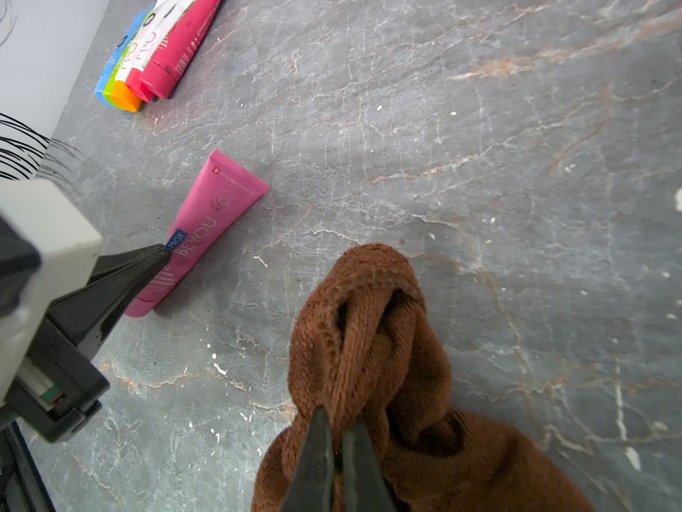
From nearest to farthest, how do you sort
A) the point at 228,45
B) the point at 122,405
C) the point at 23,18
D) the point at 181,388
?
the point at 181,388, the point at 122,405, the point at 228,45, the point at 23,18

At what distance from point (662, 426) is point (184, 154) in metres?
0.350

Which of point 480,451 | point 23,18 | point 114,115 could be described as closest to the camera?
point 480,451

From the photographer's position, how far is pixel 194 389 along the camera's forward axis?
20.1 cm

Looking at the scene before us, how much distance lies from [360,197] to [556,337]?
11.4 centimetres

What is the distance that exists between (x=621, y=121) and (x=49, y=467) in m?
0.480

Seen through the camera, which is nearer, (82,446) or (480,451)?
(480,451)

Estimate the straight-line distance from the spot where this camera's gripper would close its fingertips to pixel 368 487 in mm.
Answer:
31

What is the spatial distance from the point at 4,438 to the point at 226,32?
478 millimetres

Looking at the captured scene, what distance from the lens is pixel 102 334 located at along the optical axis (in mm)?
179

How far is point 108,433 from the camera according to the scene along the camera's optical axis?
235 millimetres

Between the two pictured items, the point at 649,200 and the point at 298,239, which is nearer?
the point at 649,200

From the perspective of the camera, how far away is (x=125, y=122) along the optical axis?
36.1cm

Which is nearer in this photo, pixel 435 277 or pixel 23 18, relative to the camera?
pixel 435 277

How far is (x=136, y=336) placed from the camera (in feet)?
0.811

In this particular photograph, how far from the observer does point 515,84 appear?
0.484 feet

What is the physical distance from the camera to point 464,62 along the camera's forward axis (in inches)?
6.44

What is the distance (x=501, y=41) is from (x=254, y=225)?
0.601 feet

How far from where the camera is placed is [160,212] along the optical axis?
0.275 meters

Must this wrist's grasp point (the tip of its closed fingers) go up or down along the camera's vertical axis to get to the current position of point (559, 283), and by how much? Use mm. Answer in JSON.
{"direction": "up", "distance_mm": 40}

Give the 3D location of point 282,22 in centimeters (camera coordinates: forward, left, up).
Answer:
(25.4, 5.3, 19.4)

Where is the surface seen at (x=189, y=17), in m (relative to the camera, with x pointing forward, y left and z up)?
(0.300, 0.162, 0.236)

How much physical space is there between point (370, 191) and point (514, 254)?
0.082m

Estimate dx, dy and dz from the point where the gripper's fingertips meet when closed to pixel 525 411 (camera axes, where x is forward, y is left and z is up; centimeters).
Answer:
(2.1, -7.5, -0.8)

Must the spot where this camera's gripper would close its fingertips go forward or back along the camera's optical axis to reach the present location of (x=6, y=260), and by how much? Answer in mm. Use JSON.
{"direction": "back", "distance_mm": 19}

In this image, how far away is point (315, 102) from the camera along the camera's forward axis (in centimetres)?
21.2

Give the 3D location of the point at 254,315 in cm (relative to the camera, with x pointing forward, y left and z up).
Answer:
(19.2, 5.9, -3.8)
